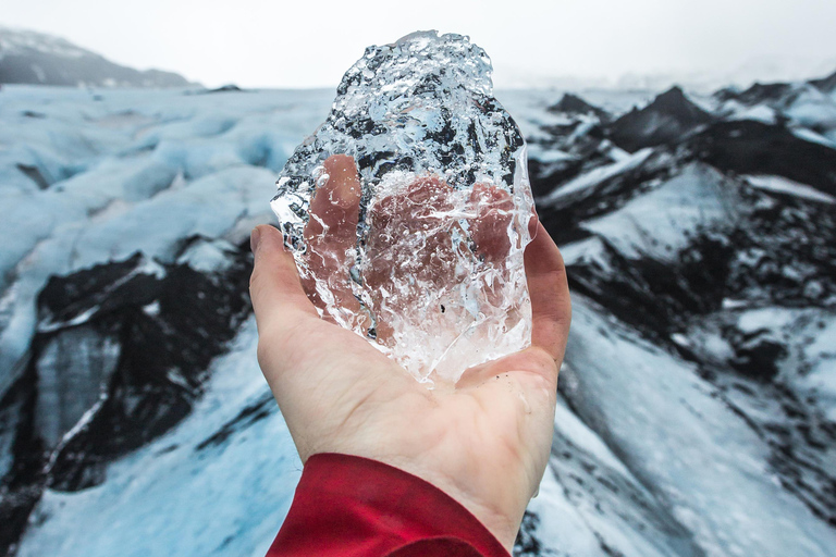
Tell me if the chunk of ice is wider than 5 centimeters.
yep
So how far away from us is the chunk of ice in this picture?
approximately 17.2 centimeters
